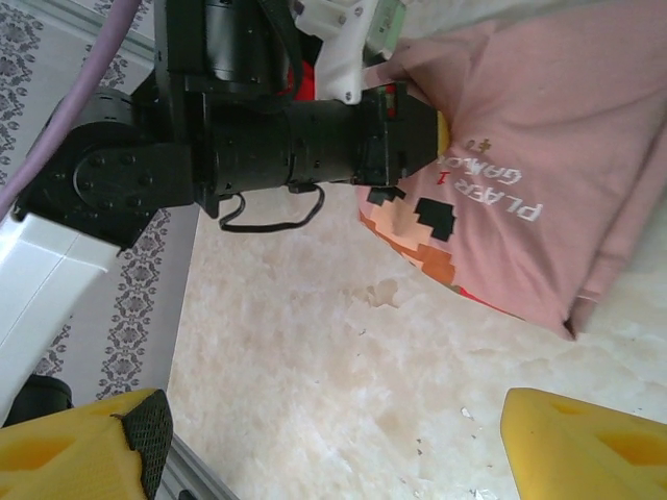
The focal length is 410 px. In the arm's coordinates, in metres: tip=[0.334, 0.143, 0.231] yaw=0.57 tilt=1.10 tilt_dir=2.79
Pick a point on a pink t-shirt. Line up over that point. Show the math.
Pink t-shirt: at (545, 188)
Going straight down, the gripper lands at: (636, 399)
Gap right in the picture: about -0.012 m
Gap up in the picture: about 0.124 m
Picture right, in the arm's axes = (cos(yaw), sin(yaw)) = (cos(0.57), sin(0.57)) = (0.842, 0.540)
Picture up, in the arm's axes = (-sin(yaw), cos(yaw)) = (-0.540, 0.842)
Move = gap right * picture right + gap up * picture up = -0.012 * (0.842, 0.540) + 0.124 * (-0.540, 0.842) = (-0.077, 0.098) m
New position = tip + move = (0.334, 0.143) + (-0.077, 0.098) = (0.257, 0.241) m
Distance to move = sqrt((-0.077)^2 + 0.098^2) = 0.125 m
Lined up already (within 0.02 m)? 0.125 >= 0.02, so no
